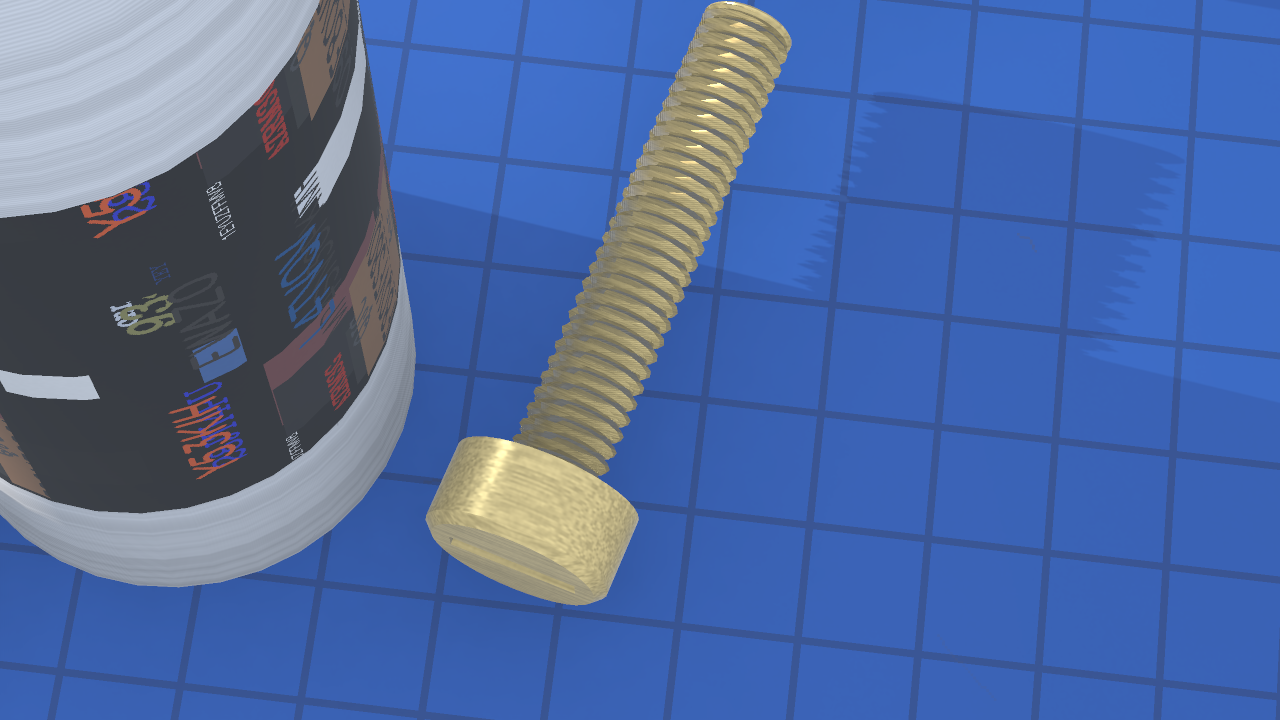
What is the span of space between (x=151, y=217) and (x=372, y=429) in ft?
0.399

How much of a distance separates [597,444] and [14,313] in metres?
0.125

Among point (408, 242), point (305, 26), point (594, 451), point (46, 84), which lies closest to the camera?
point (46, 84)

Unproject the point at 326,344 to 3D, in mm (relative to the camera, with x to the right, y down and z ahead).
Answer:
(-43, -2, 405)

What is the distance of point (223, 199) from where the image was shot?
1.122 feet

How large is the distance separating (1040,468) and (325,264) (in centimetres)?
14.1

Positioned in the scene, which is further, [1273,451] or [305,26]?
[1273,451]

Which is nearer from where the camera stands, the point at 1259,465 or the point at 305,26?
the point at 305,26

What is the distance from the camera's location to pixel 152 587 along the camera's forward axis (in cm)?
46.5

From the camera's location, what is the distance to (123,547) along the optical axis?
0.445 m

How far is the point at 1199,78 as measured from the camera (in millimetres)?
498

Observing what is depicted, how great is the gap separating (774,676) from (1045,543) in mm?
49

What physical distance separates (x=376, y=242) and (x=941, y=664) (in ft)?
0.389

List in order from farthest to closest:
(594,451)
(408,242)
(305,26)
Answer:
(408,242) → (594,451) → (305,26)

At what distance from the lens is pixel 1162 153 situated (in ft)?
1.618

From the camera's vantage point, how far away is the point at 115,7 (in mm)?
292

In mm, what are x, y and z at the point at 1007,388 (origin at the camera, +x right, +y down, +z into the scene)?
(60, 5, 479)

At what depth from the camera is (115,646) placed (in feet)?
1.516

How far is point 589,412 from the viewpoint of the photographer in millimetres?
452

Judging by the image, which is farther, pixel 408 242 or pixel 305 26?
pixel 408 242

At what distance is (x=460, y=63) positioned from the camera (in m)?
0.498

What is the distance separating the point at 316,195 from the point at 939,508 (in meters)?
0.144

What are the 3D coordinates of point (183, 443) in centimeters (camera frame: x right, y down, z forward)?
(-6.3, 1.1, 40.3)
